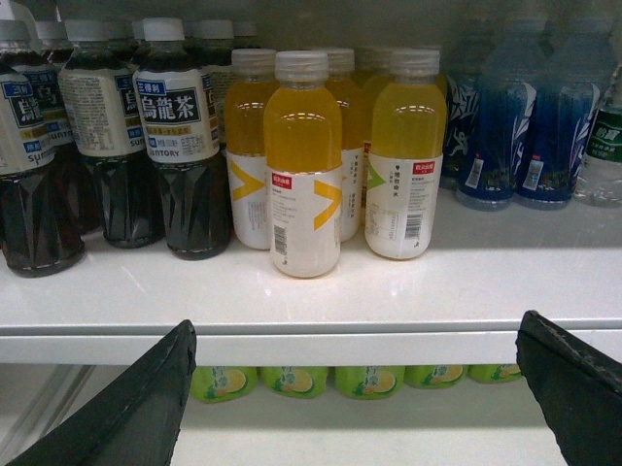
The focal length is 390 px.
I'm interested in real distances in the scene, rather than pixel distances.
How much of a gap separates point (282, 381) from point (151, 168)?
32.7 centimetres

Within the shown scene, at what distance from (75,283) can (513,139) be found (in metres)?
0.48

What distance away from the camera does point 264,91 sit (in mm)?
331

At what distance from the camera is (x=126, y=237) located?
390 millimetres

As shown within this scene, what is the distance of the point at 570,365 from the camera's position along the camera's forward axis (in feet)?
0.26

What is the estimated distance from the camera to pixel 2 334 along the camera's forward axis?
30.5 cm

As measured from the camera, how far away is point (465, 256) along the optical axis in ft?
1.27

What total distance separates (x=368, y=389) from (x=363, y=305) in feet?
0.85

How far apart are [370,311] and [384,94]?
183 mm

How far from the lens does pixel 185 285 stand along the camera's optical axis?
1.128 feet

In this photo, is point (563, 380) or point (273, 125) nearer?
point (563, 380)

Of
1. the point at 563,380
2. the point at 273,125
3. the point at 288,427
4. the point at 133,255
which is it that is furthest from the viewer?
the point at 288,427

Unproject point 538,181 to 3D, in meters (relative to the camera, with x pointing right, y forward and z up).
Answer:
(0.273, 0.473, 0.075)

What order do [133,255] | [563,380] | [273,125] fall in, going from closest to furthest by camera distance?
[563,380]
[273,125]
[133,255]

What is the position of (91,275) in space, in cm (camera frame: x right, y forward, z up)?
(-20.9, 35.7, -3.1)

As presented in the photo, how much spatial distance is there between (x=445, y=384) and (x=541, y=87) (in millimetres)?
401

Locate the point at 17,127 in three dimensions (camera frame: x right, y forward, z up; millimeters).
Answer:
(-235, 303, 90)

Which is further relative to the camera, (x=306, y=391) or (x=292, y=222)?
(x=306, y=391)

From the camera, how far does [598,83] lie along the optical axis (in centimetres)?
42.5

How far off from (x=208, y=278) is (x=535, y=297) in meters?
0.29

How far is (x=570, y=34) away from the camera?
16.21 inches

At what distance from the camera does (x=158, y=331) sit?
30.6 centimetres
